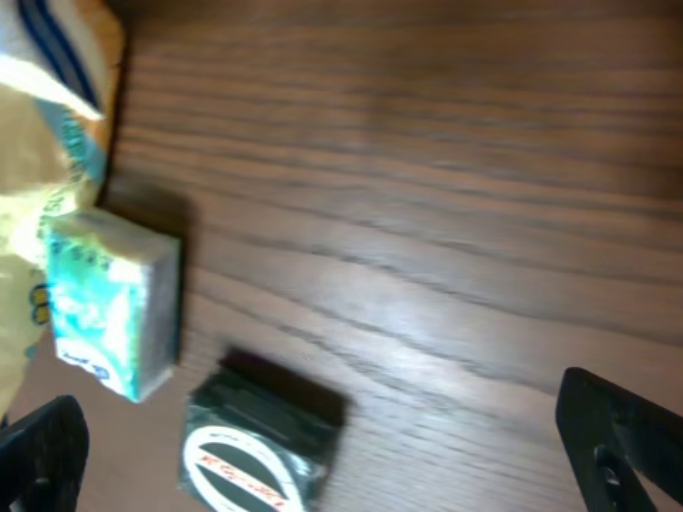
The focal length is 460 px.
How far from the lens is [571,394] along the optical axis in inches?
3.69

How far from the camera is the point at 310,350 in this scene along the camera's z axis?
0.606 feet

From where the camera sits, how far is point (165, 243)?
17.9cm

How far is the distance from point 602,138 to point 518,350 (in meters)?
0.07

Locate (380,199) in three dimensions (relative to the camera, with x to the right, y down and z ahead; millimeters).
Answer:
(12, -18, 153)

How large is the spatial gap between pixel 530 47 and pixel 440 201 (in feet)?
0.16

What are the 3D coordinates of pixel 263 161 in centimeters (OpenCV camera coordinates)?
(-2.8, -3.4, 16.4)

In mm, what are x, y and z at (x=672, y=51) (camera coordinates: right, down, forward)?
(78, -49, 115)

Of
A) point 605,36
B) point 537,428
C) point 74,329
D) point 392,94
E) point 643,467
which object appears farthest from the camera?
point 74,329

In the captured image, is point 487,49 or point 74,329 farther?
point 74,329

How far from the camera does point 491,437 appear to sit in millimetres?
168

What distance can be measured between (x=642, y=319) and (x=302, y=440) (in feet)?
0.40

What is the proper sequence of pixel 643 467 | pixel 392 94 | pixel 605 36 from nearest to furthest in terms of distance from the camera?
pixel 643 467, pixel 605 36, pixel 392 94

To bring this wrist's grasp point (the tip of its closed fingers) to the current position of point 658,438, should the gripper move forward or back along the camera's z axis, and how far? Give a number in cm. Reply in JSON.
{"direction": "back", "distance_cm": 2.3}

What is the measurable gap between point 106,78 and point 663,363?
0.19 meters

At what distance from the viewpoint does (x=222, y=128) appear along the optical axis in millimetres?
165

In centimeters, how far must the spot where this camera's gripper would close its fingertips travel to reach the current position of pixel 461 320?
7.9

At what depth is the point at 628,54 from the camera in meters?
0.12

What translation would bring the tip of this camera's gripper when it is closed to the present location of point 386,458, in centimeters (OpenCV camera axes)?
(2.5, 4.8, 9.5)

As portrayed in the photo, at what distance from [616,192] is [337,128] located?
82 millimetres

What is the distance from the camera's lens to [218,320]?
198 millimetres

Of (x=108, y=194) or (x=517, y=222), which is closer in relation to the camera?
(x=517, y=222)

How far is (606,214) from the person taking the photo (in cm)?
13.1

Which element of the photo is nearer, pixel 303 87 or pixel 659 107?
pixel 659 107

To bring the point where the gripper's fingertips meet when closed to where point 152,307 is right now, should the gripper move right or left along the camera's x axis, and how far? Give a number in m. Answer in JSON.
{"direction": "left", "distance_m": 0.068}

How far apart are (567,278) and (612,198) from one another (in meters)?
0.03

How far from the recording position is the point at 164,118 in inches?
6.79
